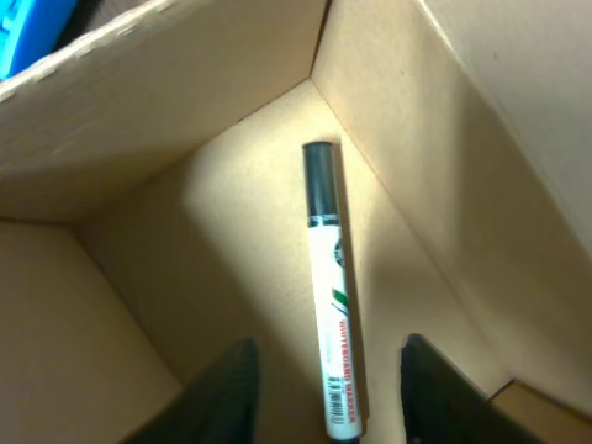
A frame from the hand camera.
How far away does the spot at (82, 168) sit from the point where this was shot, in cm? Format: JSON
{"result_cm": 13.6}

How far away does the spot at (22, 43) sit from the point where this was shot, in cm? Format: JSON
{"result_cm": 17.2}

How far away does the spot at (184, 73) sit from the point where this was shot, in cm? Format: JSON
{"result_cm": 11.8}

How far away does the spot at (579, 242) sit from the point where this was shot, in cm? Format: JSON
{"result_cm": 9.9}

